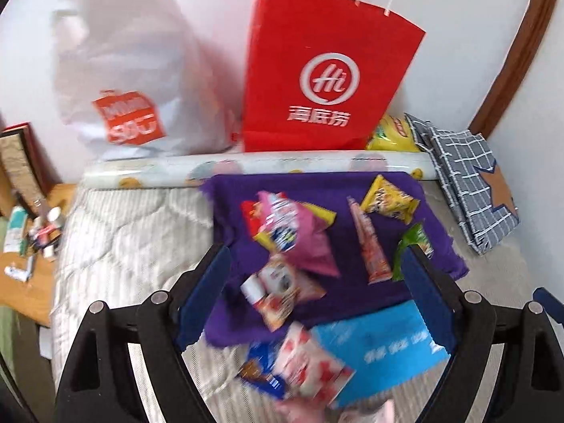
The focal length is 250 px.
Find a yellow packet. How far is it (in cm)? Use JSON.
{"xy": [385, 199], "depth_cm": 36.2}
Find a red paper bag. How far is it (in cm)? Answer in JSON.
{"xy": [328, 63], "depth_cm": 31.1}
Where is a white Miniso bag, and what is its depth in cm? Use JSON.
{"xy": [134, 82], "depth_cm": 20.3}
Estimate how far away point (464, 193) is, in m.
0.41
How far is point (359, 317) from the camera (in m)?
0.21
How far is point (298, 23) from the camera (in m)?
0.26
